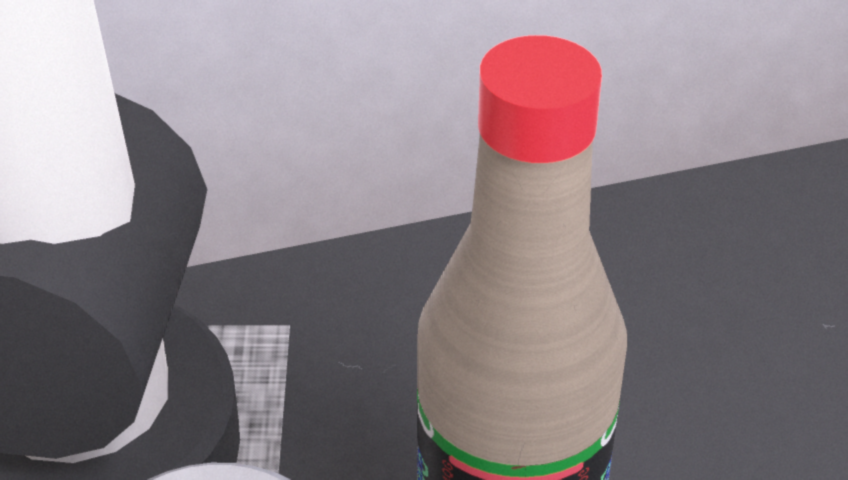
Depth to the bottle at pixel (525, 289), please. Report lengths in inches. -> That's 16.1 inches.
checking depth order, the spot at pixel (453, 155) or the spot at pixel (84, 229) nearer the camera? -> The spot at pixel (84, 229), it seems.
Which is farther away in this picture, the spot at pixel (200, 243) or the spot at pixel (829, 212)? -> The spot at pixel (200, 243), I'd say.
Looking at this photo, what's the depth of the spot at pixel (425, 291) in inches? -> Estimated at 25.7 inches.
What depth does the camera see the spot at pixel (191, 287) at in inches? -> 25.7 inches from the camera.
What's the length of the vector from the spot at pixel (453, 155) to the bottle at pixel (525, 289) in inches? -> ~27.4 inches
